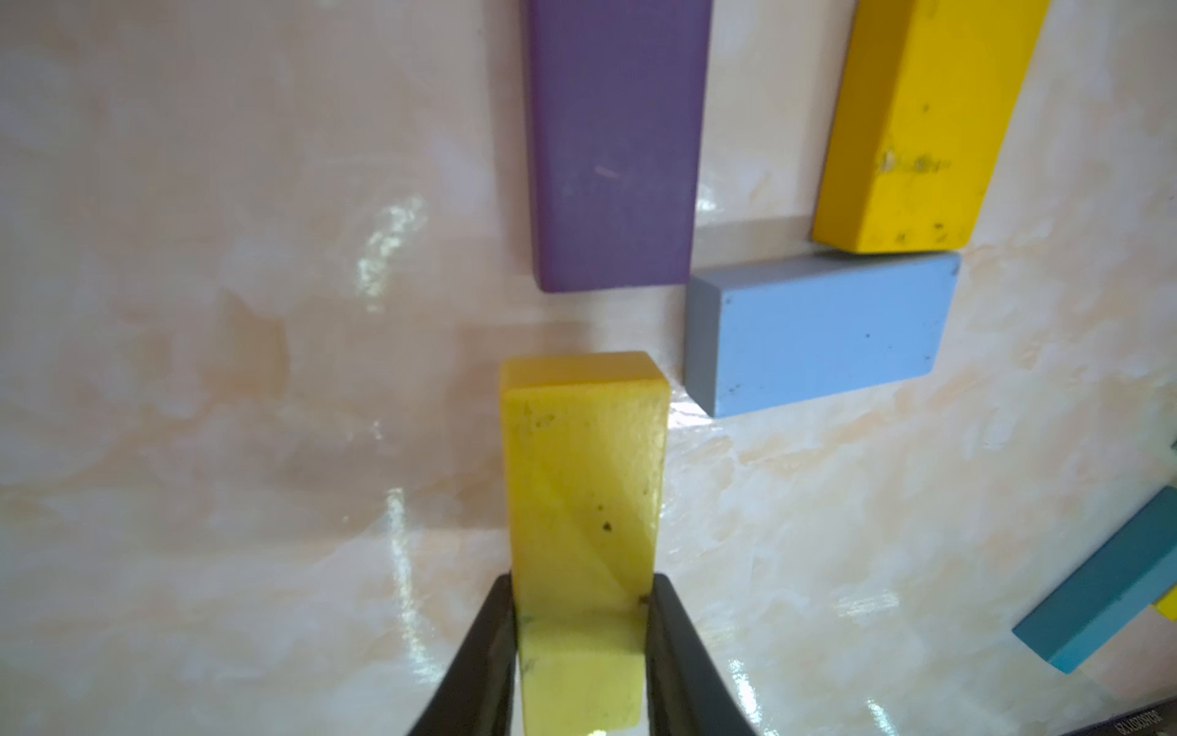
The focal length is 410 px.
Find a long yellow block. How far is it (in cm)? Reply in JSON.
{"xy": [938, 59], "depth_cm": 7.5}
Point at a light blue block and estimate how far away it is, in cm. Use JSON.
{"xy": [831, 323], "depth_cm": 9.0}
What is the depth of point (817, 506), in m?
0.134
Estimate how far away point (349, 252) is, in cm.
7.7
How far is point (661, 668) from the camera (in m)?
0.075
